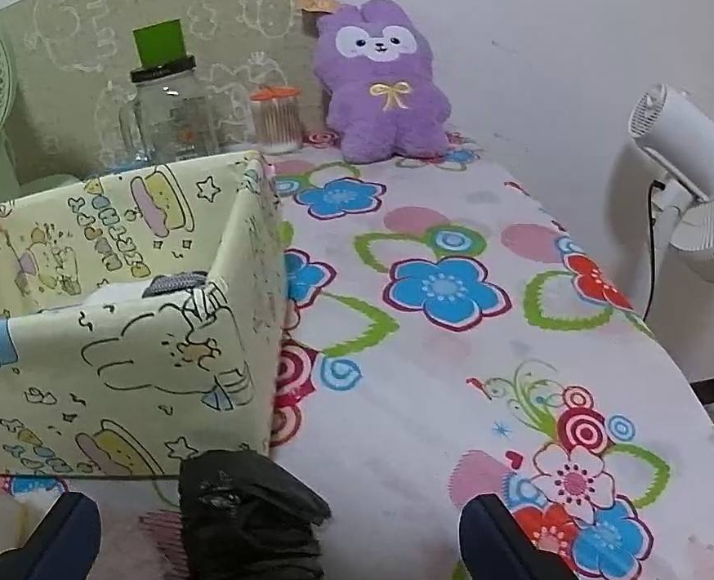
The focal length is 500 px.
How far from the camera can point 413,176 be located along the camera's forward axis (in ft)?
1.615

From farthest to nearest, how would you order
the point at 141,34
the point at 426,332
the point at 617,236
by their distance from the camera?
the point at 617,236
the point at 141,34
the point at 426,332

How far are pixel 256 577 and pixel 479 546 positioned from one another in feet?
0.265

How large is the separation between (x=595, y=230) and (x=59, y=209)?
0.791m

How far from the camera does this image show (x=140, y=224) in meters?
0.286

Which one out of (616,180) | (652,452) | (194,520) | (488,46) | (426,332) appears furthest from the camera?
(616,180)

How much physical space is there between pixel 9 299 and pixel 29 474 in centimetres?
13.8

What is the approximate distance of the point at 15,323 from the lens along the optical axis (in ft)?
0.487

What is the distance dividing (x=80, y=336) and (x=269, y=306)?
0.099 meters

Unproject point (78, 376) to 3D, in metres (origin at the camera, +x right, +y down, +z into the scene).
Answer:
(-0.103, 0.030, 0.165)

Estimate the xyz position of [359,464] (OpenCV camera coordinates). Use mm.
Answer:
(2, 76, 212)

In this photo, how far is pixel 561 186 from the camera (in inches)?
29.33

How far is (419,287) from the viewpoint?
0.326m

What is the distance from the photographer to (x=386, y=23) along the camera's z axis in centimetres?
53.9

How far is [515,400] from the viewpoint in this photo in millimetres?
239

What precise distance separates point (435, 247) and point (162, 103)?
325 mm

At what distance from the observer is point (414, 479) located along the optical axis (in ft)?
0.669

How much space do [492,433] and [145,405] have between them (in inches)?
6.05

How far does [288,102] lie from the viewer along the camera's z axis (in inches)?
21.52

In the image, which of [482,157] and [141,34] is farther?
[482,157]

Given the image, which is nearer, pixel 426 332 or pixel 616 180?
pixel 426 332

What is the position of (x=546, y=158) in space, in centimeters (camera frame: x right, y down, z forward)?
(29.1, -20.6, 71.5)

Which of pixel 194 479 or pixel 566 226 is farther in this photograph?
pixel 566 226
